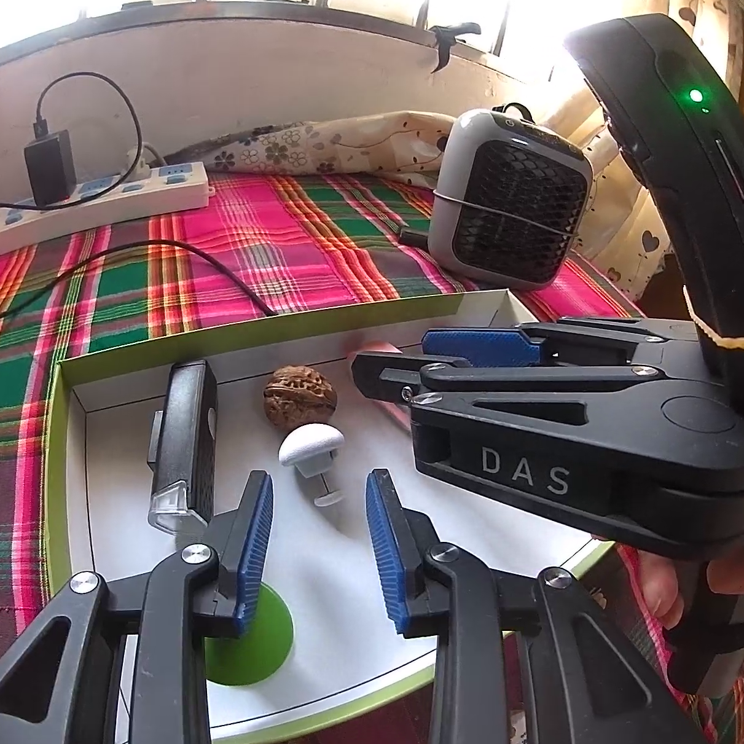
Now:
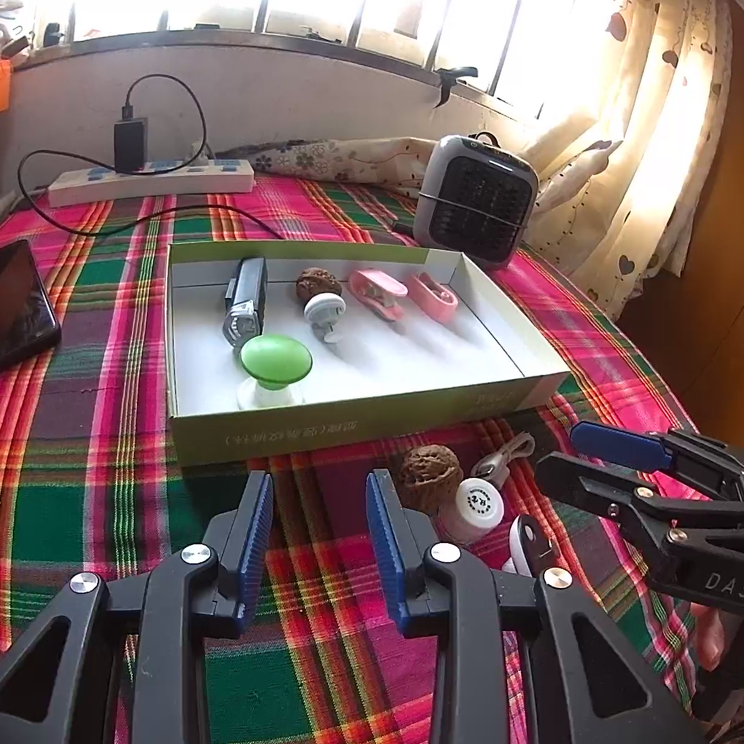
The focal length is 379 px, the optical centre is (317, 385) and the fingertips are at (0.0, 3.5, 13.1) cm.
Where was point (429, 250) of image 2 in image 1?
[463, 294]
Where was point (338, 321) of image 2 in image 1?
[334, 462]
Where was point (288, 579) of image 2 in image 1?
out of view
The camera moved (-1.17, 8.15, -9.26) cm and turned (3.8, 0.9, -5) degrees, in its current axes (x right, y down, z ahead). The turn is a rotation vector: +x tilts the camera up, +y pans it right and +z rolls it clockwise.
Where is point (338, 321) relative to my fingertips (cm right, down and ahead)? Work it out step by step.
Match in image 1: (334, 462)
Lens distortion: small
Corrected for the turn = (334, 462) rotated by (-3.8, -0.9, 5) degrees = (320, 489)
Parallax in y = 489 - 321 = 168 px
Pixels from centre = 489 - 385 = 104 px
Depth = (focal length * move down - pixels from centre * move ahead) / parallax = (379 * 8.15 - 104 * (-9.26)) / 168 = (3088.85 - (-963.04)) / 168 = 4051.89 / 168 = 24.1 cm
Right of the camera = (x - centre x) * depth / focal length = (338 - 317) * 24.1 / 379 = 1.3 cm
Down from the camera = (y - centre y) * depth / focal length = (321 - 385) * 24.1 / 379 = -4.1 cm
Offset = (right, down, depth) - fingertips = (1.3, -4.1, 24.1) - (0.0, 3.5, 13.1) = (1.3, -7.6, 11.0) cm
Is that point where the fingertips would close? no
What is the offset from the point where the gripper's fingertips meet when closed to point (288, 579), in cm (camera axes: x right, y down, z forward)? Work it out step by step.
Match in image 1: out of view, so can't triangulate
Depth ≈ 13.5 cm
Right of the camera ≈ -1.2 cm
Down from the camera ≈ 7.6 cm
Offset = (right, down, depth) - fingertips = (-1.2, 7.6, 13.5) - (0.0, 3.5, 13.1) = (-1.2, 4.1, 0.4) cm
Is that point where the fingertips would close? no
